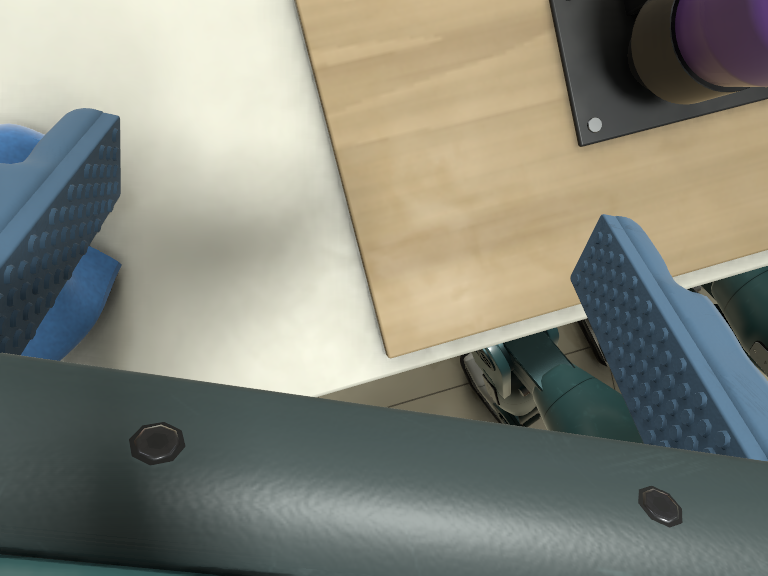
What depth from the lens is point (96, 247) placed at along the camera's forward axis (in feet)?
1.33

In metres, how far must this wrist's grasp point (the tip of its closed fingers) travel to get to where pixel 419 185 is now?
0.27

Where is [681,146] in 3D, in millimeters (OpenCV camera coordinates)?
(206, -98, 445)

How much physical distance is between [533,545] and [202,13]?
41.2 centimetres

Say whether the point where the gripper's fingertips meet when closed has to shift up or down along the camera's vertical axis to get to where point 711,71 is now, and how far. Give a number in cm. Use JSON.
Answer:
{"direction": "up", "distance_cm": 9.3}

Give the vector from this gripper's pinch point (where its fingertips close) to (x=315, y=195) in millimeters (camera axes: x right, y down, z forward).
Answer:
(-41, -41, 271)

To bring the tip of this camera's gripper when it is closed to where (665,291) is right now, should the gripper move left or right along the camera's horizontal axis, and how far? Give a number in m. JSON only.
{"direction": "right", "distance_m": 0.061}

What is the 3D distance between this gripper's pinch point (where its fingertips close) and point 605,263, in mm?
57

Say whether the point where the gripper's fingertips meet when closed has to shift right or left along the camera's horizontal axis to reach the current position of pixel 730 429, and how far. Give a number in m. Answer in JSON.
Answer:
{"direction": "right", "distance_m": 0.058}

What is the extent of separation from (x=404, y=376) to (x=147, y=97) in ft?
3.10

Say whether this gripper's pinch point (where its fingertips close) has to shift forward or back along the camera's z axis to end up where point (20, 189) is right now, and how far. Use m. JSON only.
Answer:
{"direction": "back", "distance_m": 0.046}

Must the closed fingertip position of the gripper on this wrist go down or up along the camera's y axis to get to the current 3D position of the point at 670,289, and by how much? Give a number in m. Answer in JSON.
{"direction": "down", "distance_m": 0.020}

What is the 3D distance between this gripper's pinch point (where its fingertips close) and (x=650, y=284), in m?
0.07

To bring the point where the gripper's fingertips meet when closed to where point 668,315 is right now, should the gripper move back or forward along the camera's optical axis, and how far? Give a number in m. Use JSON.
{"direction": "back", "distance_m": 0.028}

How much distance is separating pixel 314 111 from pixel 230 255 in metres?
0.11

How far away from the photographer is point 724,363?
4.44 inches

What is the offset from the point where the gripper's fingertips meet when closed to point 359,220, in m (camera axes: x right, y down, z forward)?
(-0.012, -0.024, 0.265)

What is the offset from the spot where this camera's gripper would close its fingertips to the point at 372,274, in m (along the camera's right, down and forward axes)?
(-0.003, 0.011, 0.270)

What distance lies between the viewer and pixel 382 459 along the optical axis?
63mm

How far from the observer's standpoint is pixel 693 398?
10.9 cm
